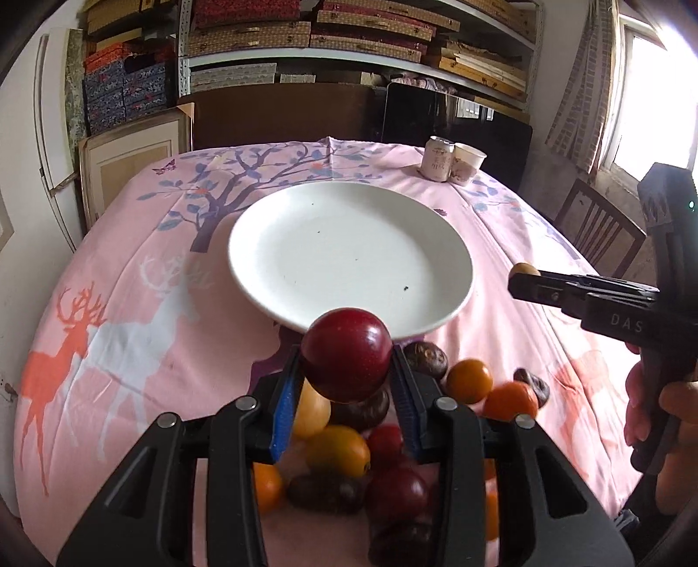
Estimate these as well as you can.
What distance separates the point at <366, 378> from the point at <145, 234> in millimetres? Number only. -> 357
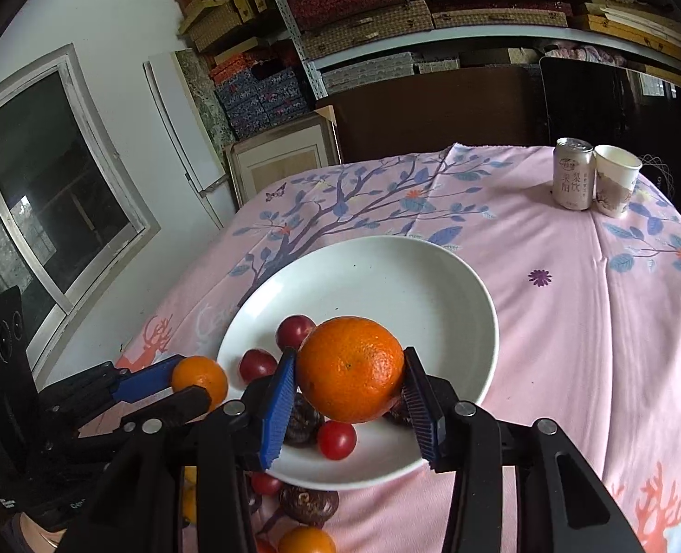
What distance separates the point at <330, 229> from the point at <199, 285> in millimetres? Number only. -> 242
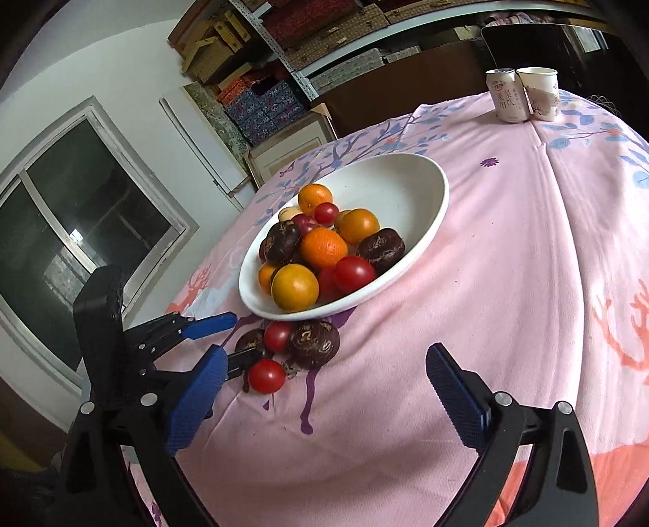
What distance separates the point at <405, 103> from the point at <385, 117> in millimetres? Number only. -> 125
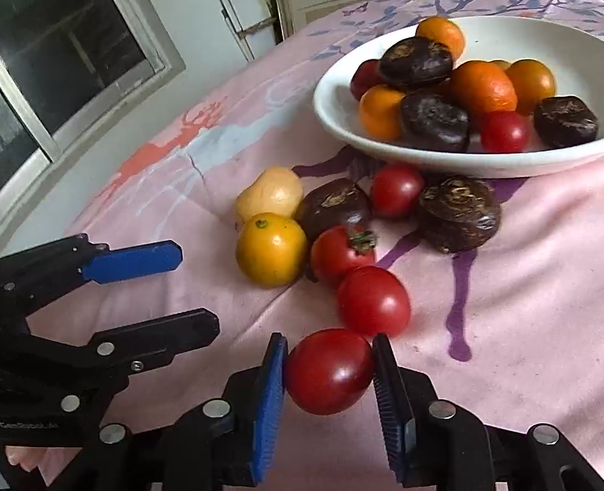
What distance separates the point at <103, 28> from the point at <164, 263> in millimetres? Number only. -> 1383
